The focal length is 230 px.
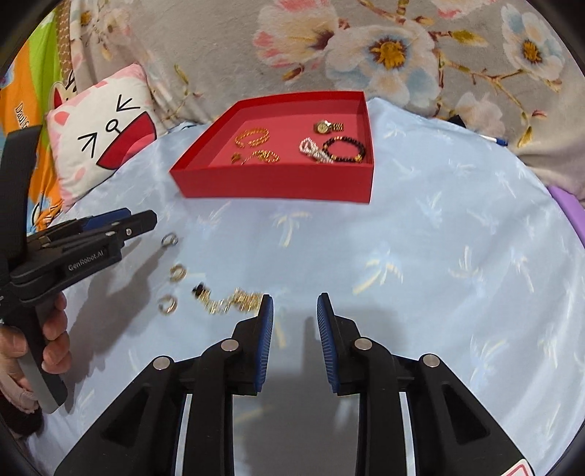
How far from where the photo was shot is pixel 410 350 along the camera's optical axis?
0.126m

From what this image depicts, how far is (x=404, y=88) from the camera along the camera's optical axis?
322 millimetres

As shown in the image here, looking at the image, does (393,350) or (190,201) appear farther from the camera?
(190,201)

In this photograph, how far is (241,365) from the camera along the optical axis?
69mm

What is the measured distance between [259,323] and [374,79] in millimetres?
460

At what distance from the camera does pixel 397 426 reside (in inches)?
1.54

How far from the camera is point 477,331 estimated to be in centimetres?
12.1

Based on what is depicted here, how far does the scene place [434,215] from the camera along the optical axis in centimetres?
20.6

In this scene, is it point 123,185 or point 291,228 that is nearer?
point 291,228

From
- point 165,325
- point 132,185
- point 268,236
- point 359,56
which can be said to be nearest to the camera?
point 165,325

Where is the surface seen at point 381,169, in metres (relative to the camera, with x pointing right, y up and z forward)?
(0.112, 0.098, 0.263)

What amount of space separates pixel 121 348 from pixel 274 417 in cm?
14.5

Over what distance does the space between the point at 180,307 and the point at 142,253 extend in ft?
0.334

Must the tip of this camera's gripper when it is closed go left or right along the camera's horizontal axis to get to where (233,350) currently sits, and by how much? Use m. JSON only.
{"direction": "left", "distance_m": 0.022}

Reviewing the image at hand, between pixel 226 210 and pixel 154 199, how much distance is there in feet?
0.483

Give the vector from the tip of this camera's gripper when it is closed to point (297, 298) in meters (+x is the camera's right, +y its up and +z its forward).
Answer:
(0.001, -0.003, 0.037)

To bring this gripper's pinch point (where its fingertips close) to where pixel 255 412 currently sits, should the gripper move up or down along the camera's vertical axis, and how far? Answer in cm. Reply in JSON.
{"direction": "down", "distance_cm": 6.6}

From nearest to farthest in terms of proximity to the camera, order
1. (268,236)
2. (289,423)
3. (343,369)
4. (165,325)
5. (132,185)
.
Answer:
(343,369) < (289,423) < (165,325) < (268,236) < (132,185)

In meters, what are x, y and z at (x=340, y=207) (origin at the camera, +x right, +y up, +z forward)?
(0.048, 0.040, 0.228)

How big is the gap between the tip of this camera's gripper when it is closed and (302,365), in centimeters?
4.1

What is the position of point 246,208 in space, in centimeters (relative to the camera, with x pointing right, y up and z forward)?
(-5.3, 4.2, 24.6)

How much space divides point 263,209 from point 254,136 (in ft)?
0.637

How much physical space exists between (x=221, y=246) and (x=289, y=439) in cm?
17.5

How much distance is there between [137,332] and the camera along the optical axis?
5.98 inches

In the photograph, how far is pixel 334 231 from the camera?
208 mm

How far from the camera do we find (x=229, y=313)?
0.163m

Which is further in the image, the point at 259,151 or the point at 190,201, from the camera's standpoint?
the point at 259,151
